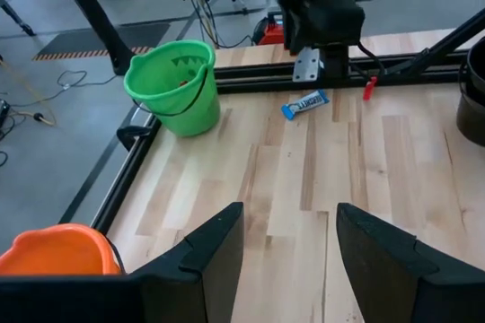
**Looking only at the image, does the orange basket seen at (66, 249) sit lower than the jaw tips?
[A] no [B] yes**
[B]

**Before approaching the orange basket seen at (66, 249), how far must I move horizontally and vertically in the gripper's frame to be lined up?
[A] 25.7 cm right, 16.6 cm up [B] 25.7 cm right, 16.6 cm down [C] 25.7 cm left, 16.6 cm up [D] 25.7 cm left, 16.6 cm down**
[D]

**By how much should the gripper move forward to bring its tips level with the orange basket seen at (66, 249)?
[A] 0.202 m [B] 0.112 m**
[A]

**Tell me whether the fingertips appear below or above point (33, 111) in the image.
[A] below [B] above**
[A]

